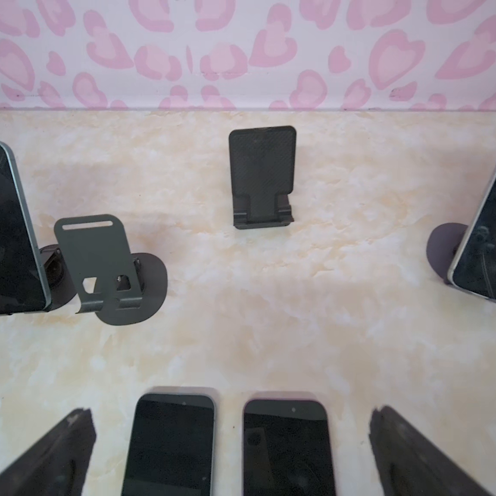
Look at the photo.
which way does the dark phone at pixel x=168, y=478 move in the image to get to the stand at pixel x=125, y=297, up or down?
up
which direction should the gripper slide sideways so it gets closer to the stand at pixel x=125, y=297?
left
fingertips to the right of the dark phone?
yes
